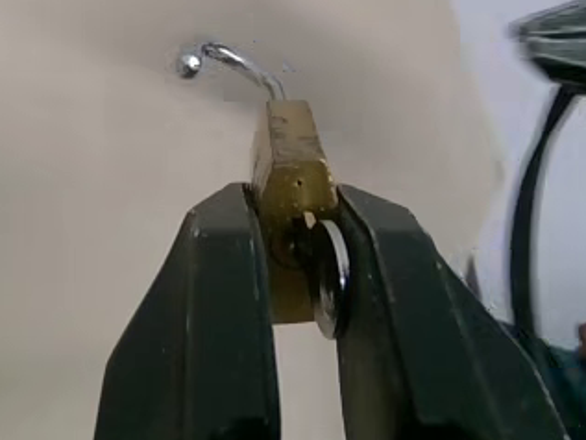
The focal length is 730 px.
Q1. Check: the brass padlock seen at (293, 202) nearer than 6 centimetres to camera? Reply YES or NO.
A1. NO

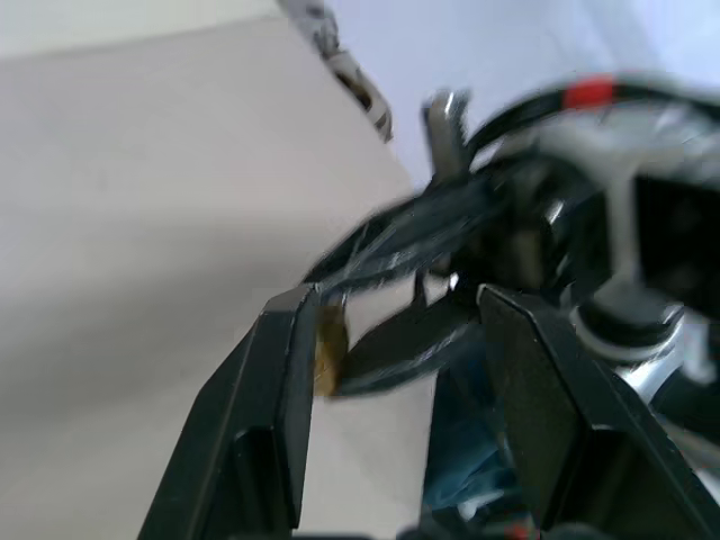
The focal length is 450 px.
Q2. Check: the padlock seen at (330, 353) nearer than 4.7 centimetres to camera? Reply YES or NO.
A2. NO

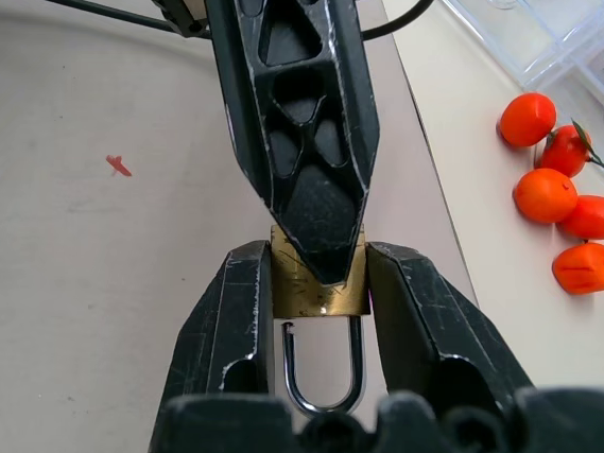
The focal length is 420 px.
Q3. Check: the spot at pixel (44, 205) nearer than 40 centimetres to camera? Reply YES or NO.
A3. YES

